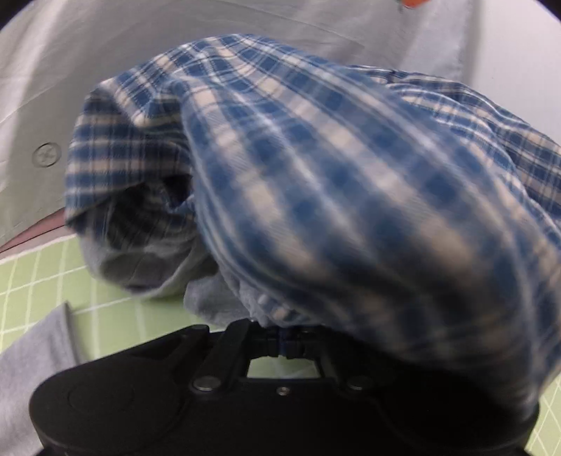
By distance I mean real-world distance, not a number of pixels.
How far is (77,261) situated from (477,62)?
47.3 centimetres

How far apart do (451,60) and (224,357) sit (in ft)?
1.167

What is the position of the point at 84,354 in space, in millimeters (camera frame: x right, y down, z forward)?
(-142, 77, 131)

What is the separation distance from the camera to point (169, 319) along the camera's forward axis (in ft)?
0.540

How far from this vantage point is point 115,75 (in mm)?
158

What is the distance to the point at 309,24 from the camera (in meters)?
0.193

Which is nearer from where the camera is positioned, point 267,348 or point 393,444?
point 393,444

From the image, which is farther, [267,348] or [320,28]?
[320,28]

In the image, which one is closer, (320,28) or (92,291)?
(92,291)

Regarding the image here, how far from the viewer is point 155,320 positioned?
0.162 meters

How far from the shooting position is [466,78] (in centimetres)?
21.4

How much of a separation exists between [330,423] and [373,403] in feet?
0.039

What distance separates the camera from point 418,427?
3.8 centimetres

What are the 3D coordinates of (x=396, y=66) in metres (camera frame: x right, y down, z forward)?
(0.136, -0.223, 0.253)

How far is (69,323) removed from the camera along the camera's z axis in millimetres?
140

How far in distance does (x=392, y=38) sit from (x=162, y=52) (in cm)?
25.0

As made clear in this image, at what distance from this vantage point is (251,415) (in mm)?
46
